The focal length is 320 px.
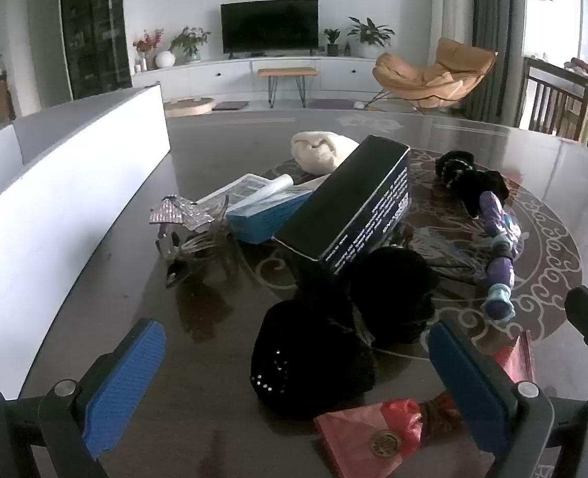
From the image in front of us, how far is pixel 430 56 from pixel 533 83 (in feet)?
3.462

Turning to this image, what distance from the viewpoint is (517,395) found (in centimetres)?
6.3

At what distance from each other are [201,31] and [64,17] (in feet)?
5.799

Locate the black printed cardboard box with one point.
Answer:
(348, 208)

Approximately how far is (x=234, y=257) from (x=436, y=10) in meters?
3.184

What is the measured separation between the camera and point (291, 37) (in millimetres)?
2437

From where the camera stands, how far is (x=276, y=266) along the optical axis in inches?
9.82

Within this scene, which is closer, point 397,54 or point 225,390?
point 225,390

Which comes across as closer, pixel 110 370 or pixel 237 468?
pixel 110 370

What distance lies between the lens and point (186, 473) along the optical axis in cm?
12.3

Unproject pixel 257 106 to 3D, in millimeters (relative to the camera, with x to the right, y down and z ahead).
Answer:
(-318, -1157, 2597)

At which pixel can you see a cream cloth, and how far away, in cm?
(317,148), 31.5 cm

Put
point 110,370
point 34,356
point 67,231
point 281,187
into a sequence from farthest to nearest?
1. point 281,187
2. point 67,231
3. point 34,356
4. point 110,370

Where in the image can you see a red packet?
[363, 445]

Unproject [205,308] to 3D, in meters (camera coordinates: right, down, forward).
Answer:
(-0.062, 0.049, 0.214)

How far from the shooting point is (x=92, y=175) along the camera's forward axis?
245 mm

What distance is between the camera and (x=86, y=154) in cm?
23.1

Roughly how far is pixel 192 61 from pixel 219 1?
0.647 metres

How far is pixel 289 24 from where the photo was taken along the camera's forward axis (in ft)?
7.785

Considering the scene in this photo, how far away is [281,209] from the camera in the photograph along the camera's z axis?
0.837 ft
